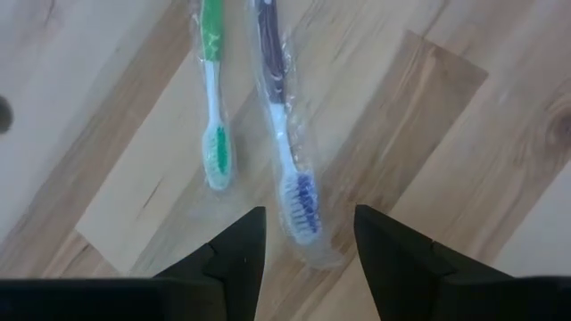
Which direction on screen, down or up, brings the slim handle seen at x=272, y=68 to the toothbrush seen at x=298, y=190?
Down
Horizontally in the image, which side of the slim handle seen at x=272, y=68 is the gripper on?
Right
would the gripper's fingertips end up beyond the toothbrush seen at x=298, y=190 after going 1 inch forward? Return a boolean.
True
